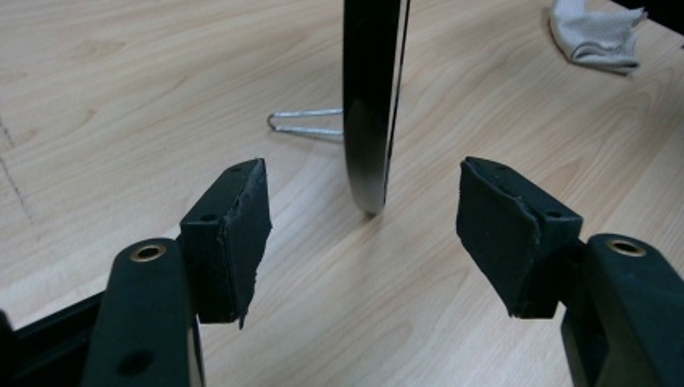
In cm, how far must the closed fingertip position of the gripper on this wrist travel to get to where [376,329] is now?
9.6

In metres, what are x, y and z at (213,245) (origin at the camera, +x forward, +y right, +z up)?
(0.073, -0.027, -0.011)

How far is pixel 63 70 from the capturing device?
0.796 feet

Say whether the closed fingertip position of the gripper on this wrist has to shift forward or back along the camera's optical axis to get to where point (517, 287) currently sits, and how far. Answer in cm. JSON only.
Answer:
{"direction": "back", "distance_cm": 2.8}

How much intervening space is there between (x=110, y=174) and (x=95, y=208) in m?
0.02

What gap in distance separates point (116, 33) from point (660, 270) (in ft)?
1.14

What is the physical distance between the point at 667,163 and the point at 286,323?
1.043ft

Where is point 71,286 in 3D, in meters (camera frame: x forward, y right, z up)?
(0.162, -0.126, -0.043)

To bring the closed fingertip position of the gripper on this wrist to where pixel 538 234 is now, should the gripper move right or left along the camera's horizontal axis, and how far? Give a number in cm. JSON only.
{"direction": "right", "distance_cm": 3.7}

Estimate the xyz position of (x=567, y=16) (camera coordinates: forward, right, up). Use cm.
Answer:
(36.9, 24.0, 18.8)

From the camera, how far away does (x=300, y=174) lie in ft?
0.72

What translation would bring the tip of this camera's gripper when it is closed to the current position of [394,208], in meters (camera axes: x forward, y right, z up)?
(0.107, 0.028, -0.014)

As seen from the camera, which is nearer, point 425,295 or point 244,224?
point 244,224

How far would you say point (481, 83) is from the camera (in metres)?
0.30

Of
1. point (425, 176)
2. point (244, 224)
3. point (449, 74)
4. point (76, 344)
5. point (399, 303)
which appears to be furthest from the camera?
point (449, 74)

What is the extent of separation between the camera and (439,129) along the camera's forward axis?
26.2cm

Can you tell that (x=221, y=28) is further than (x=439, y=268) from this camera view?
Yes

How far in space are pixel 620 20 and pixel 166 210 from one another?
440mm

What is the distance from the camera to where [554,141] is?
10.79 inches

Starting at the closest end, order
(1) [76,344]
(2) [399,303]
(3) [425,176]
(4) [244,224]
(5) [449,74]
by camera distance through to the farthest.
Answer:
(1) [76,344] < (4) [244,224] < (2) [399,303] < (3) [425,176] < (5) [449,74]

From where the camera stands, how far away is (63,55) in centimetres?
25.1

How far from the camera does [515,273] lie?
8.0cm

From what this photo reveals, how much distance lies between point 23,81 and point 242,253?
0.841 feet

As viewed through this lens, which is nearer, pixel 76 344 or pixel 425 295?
pixel 76 344

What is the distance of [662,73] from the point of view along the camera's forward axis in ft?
1.18

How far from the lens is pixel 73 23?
274 millimetres

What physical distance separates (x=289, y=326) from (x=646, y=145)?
0.32 meters
